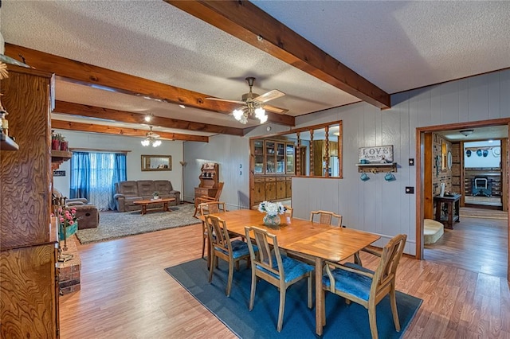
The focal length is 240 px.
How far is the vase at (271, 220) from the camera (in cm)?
290.0
